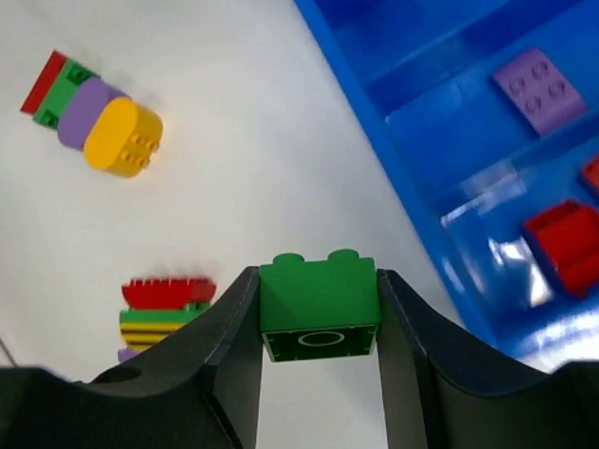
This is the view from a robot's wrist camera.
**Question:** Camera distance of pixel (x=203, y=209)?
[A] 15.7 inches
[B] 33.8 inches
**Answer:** [A] 15.7 inches

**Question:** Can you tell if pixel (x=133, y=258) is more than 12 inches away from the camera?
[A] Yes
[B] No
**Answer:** [A] Yes

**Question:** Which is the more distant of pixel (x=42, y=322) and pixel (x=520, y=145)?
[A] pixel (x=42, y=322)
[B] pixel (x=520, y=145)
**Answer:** [A] pixel (x=42, y=322)

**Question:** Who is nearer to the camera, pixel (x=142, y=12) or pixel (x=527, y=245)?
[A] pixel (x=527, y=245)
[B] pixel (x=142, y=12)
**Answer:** [A] pixel (x=527, y=245)

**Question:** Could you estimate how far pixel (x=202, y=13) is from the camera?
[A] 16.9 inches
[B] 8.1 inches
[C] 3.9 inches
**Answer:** [A] 16.9 inches

